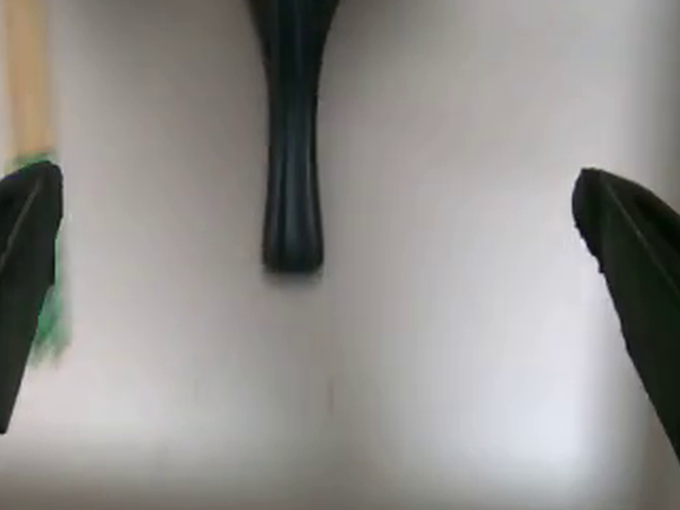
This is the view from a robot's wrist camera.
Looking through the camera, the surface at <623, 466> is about 26.9 centimetres away.
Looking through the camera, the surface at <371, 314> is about 26.0 centimetres away.
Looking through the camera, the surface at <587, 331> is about 26.3 centimetres away.
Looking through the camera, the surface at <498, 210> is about 25.5 centimetres away.
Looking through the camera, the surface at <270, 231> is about 24.3 centimetres away.
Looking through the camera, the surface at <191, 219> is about 25.2 centimetres away.
